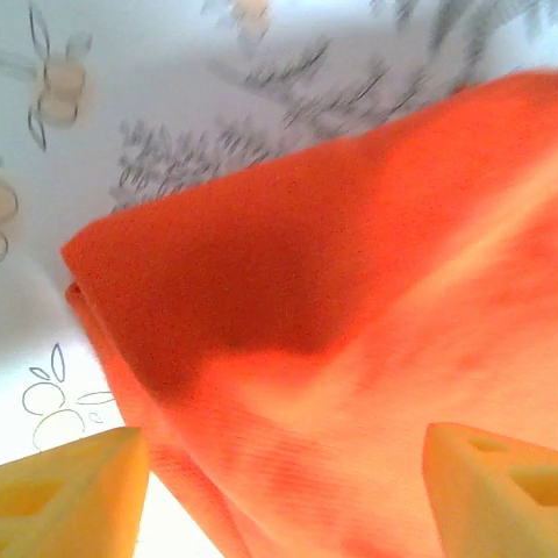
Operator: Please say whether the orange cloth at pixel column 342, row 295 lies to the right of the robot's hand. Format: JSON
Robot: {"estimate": true}
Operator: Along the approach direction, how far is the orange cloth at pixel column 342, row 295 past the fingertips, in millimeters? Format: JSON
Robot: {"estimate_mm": 28}
